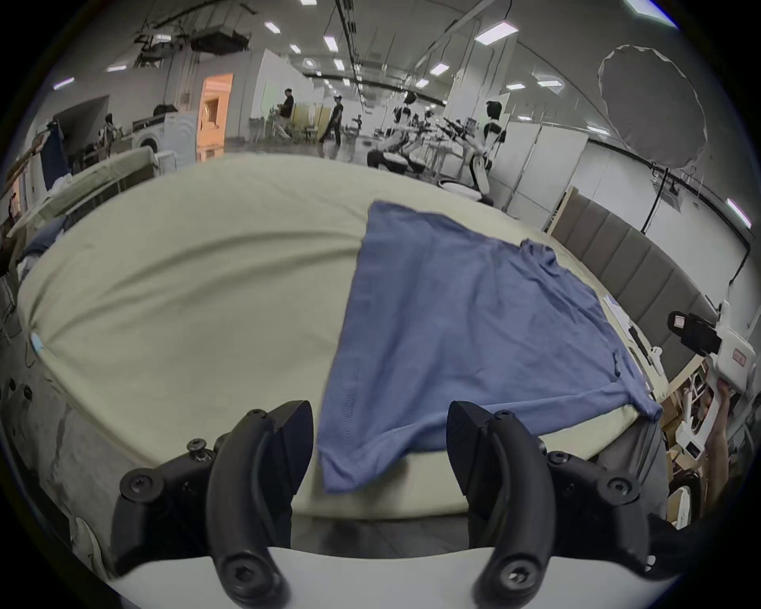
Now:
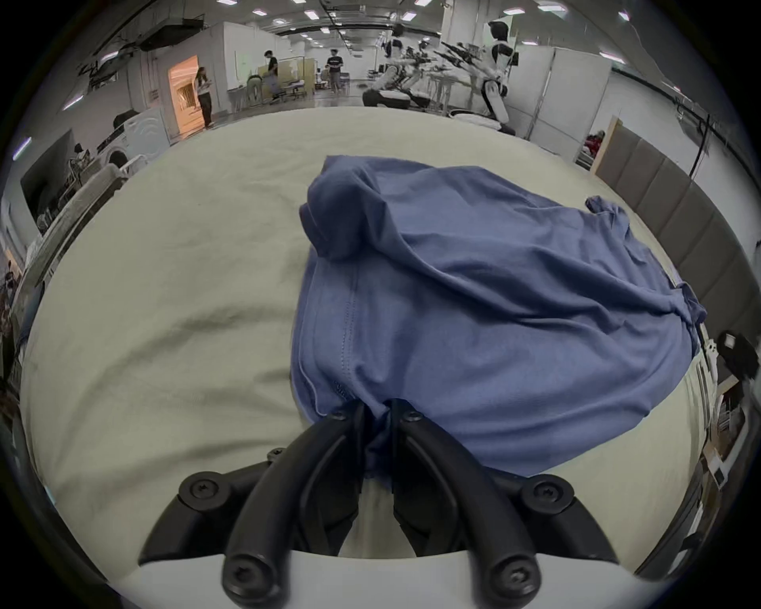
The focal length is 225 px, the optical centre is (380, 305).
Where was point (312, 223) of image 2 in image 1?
[370, 218]
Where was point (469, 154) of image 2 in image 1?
[443, 209]
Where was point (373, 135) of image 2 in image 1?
[387, 190]
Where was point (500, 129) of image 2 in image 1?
[479, 199]
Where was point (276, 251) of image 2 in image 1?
[356, 223]
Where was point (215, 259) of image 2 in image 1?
[325, 218]
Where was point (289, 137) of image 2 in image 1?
[336, 179]
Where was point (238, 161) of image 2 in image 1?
[308, 183]
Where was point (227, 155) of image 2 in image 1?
[295, 176]
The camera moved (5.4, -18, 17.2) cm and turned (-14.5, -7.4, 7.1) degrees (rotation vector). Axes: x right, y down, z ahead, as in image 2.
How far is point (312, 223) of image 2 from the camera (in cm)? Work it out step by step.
In image 1: (370, 218)
Lens distortion: small
With the camera's turn undone = (370, 218) rotated by (14.5, 7.4, -7.1) degrees = (384, 144)
Disparity in y = 144 - 223 = -79 px
Pixels from centre = 144 - 305 = -161 px
Depth = (focal length * move down - pixels from centre * move ahead) / disparity = (225 * (-18) - (-161) * 17.2) / (-79) = (-4050 - (-2769.2)) / (-79) = -1280.8 / (-79) = 16.2 cm
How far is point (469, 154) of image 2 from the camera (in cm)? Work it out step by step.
In image 1: (443, 209)
Lens distortion: too large to triangulate
Depth: about 31.5 cm
